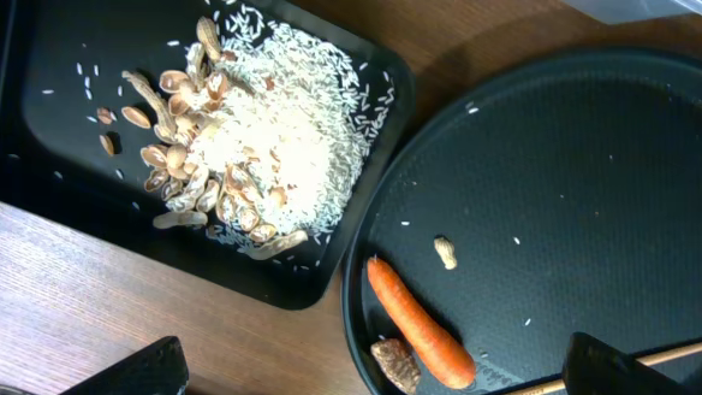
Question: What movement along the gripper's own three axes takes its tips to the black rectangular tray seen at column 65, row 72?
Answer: 21.4 centimeters to the left; 4.4 centimeters up; 20.8 centimeters forward

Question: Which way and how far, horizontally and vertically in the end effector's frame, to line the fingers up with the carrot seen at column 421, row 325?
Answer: 3.3 centimeters to the right; 13.9 centimeters down

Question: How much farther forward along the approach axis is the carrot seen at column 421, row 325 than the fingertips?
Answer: 16.7 centimeters

